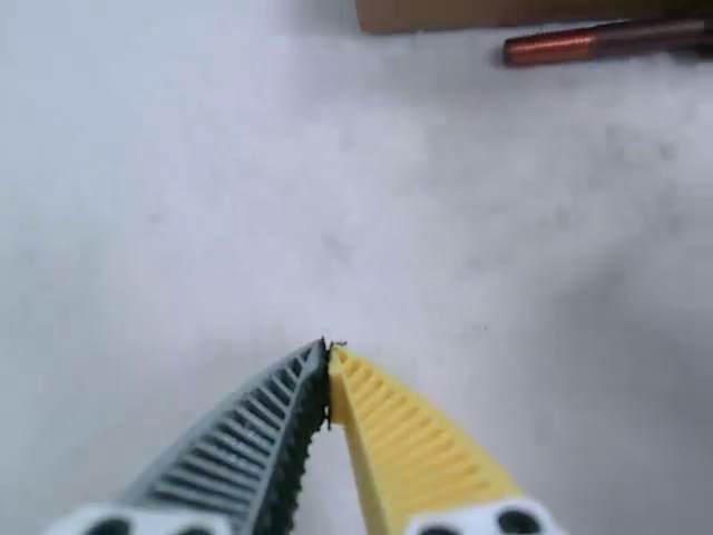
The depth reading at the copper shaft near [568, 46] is 210mm.
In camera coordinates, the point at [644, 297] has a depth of 191mm.
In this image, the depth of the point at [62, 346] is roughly 228mm.
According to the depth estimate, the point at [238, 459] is 91mm from the camera.
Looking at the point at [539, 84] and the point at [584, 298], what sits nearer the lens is the point at [584, 298].
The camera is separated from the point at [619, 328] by 189mm.
